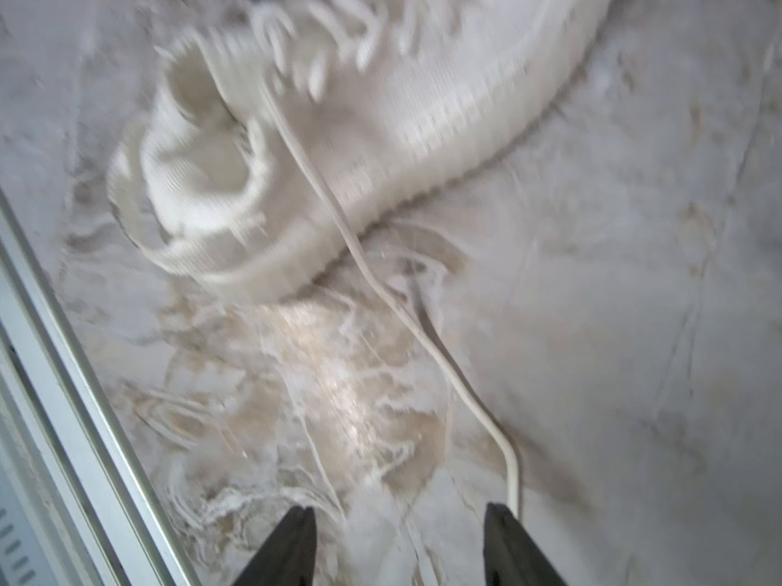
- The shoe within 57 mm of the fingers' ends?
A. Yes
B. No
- B
